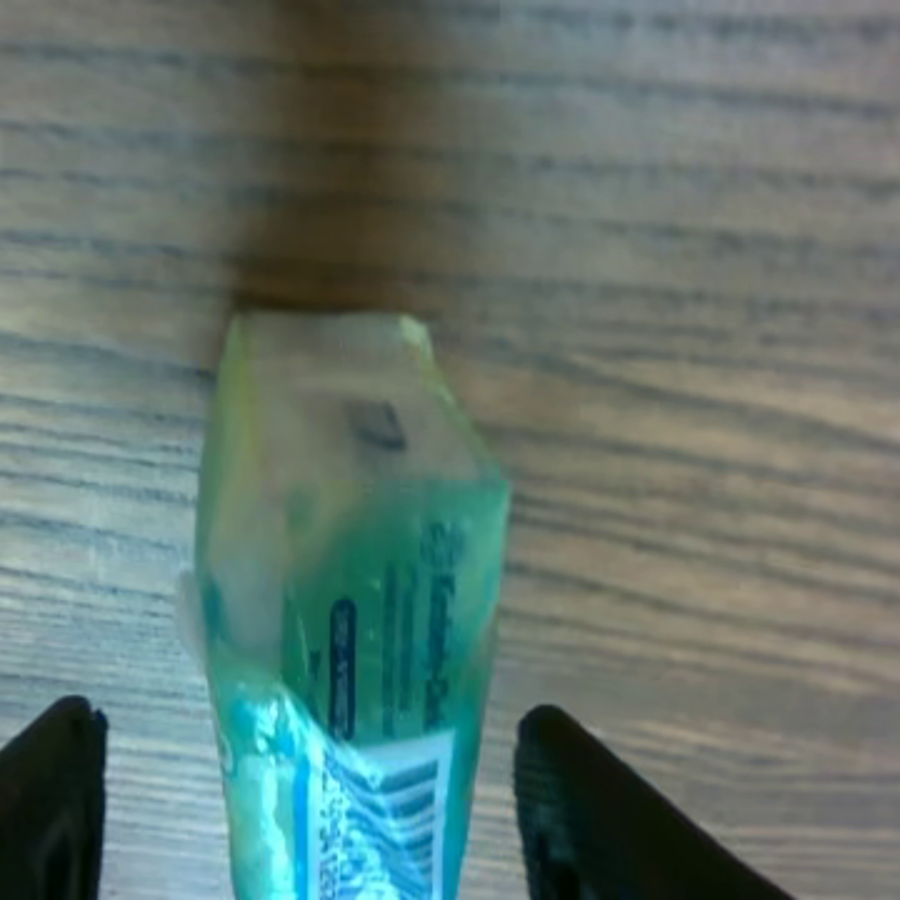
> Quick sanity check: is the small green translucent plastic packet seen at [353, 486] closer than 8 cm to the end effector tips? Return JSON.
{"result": true}
